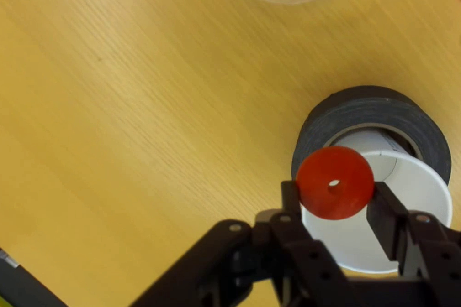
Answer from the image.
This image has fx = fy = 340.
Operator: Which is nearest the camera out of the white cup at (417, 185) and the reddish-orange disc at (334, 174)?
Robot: The reddish-orange disc
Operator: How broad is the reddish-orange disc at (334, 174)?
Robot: Approximately 3.4 centimeters
